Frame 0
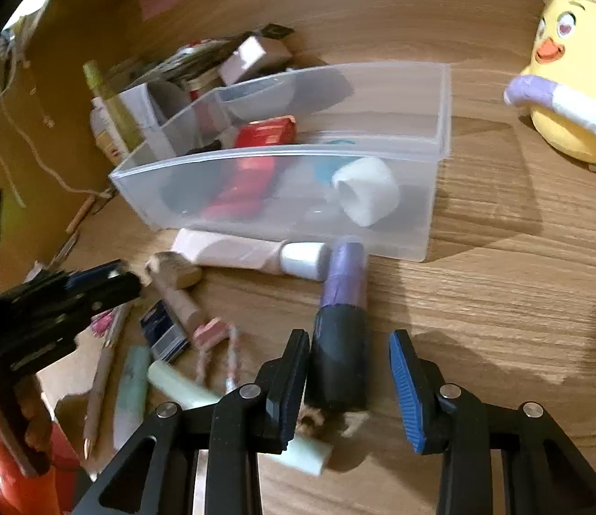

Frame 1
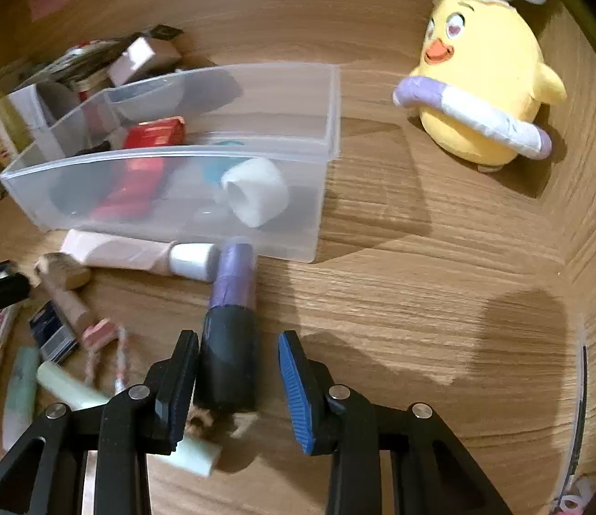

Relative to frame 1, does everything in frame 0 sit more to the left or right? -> right
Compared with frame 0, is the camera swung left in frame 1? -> no
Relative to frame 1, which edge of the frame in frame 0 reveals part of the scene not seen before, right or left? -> left
